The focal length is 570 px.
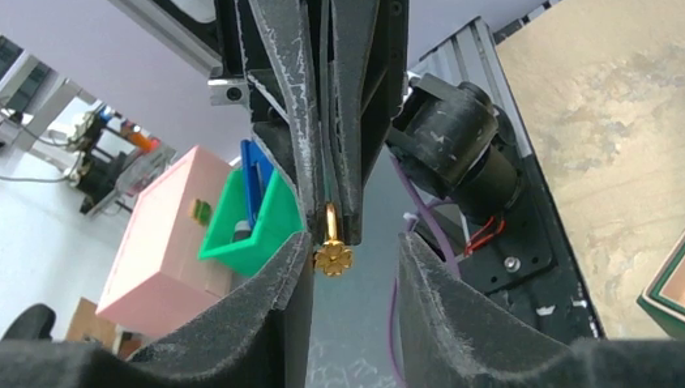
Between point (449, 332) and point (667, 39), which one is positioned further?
point (667, 39)

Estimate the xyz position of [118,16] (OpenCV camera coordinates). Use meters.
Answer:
(-0.314, -0.249, 0.795)

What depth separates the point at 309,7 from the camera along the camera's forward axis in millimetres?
174

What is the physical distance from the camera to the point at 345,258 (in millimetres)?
153

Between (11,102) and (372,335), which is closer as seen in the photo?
(372,335)

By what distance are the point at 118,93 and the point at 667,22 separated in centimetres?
75.8

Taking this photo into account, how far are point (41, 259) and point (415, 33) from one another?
2.387 metres

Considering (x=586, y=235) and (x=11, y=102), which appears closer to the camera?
(x=586, y=235)

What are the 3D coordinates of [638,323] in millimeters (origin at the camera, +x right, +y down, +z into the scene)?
(211, 92, 396)

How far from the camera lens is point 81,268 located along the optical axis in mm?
2669

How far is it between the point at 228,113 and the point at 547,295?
2.017 feet

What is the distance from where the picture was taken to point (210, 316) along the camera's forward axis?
3.57 inches

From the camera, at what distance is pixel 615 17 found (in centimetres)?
57.1

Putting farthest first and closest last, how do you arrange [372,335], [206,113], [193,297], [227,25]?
[206,113], [193,297], [372,335], [227,25]

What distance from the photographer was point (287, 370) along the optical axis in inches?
3.65

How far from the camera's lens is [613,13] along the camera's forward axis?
574mm

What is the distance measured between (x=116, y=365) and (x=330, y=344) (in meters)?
0.588

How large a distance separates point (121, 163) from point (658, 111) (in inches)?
58.87

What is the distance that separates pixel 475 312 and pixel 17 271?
2826mm

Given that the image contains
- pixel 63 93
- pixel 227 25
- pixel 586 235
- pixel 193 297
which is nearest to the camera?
pixel 227 25

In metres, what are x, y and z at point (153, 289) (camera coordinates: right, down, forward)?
(-0.249, 0.125, 0.756)

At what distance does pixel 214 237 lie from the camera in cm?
76.3

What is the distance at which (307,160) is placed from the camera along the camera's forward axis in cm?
15.9
